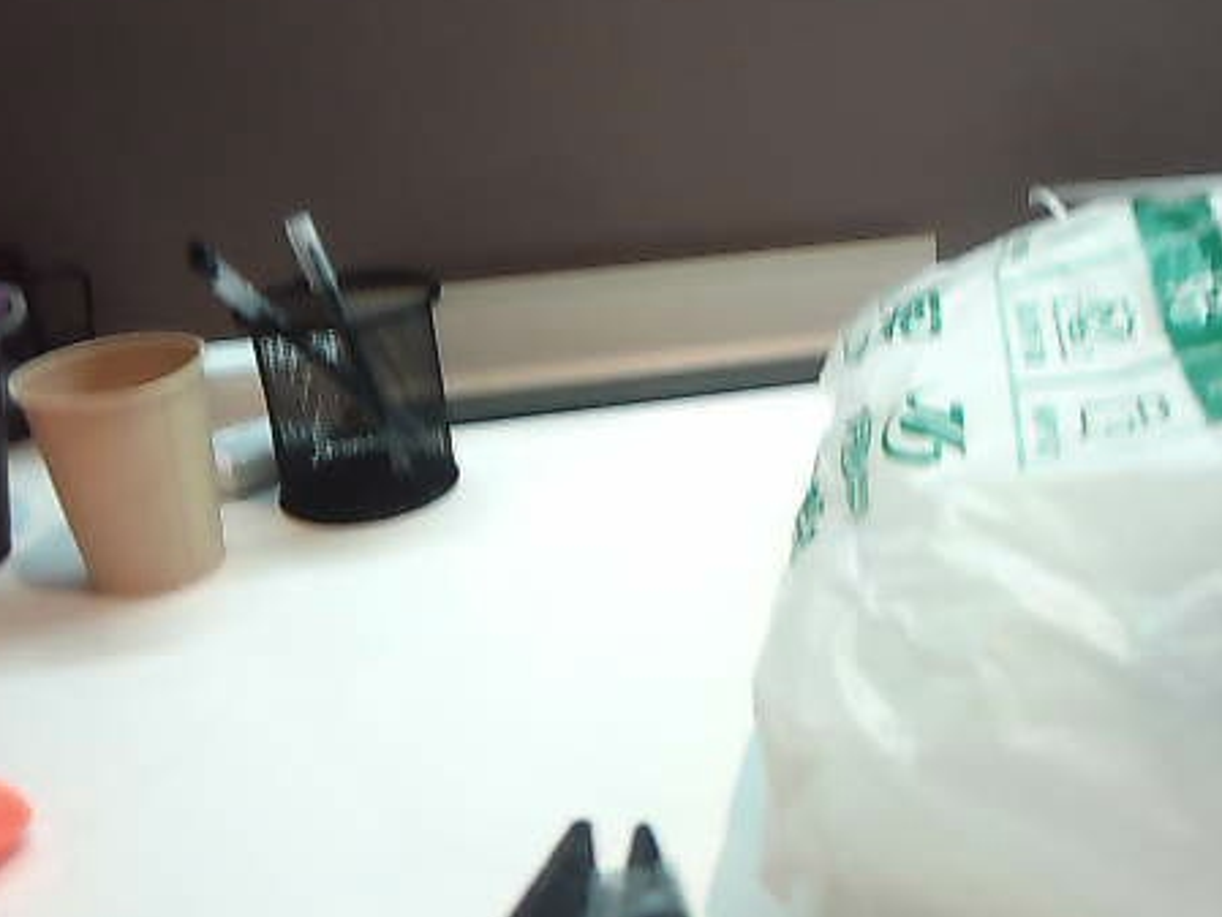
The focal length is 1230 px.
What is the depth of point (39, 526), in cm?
57.5
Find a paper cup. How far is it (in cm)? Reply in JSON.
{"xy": [115, 406], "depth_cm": 47.0}
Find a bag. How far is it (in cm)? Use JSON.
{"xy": [1174, 638], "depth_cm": 26.6}
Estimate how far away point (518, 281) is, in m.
0.74
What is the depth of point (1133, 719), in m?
0.26
